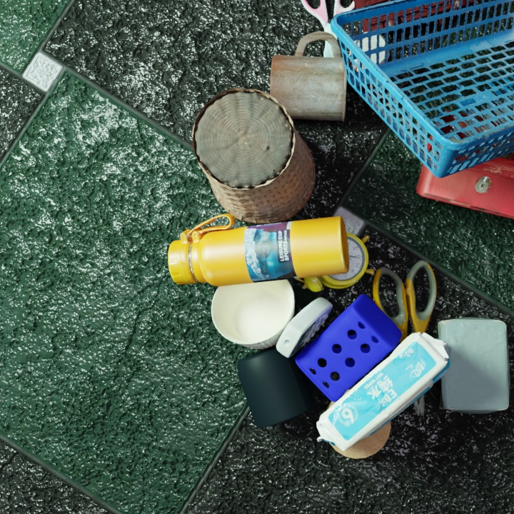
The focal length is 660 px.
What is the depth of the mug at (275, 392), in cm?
91.3
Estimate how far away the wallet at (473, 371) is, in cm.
92.5
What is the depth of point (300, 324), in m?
0.88
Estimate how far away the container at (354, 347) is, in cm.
89.0
